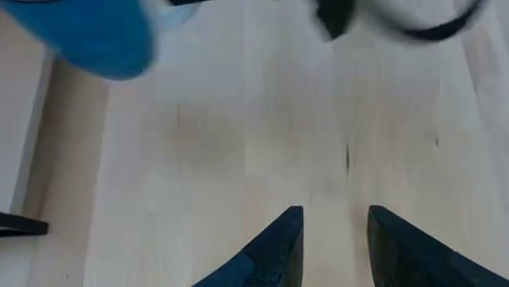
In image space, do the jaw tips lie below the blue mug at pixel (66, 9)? Yes
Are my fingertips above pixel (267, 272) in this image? Yes
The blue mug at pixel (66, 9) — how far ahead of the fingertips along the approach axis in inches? 4.3 inches
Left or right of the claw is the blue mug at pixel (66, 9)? Left
